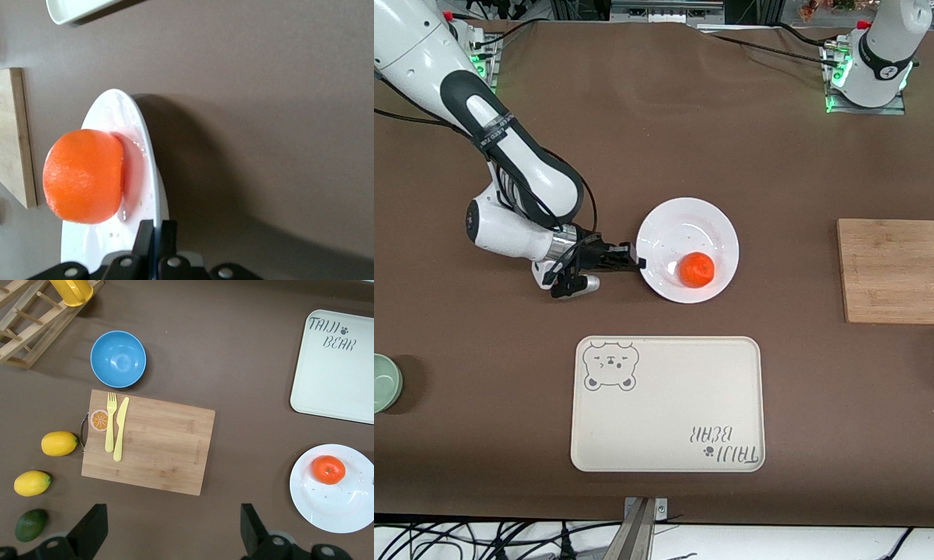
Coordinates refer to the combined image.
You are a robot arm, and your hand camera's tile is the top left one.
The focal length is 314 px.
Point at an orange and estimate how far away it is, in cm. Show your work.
Pixel: (84, 176)
Edge pixels: (83, 129), (83, 223)
Size in pixels = 223 - 129 = 94 px
Real size ≈ 6.7 cm
Depth = focal length × real size / size in pixels = 314 × 6.7 / 94 = 22.4 cm
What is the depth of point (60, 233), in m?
0.452
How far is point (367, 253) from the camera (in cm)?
13.1
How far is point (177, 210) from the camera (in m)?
0.228
